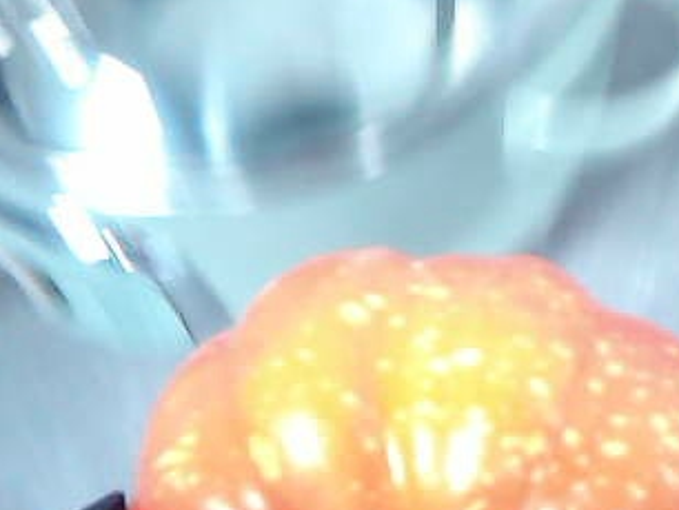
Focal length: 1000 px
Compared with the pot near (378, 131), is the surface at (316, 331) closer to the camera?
yes

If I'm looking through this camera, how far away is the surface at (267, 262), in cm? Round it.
28 cm

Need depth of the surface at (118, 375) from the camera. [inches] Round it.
15 in

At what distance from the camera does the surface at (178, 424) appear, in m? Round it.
0.11 m

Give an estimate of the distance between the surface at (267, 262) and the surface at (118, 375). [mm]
131 mm

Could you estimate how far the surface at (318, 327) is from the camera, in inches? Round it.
4 in

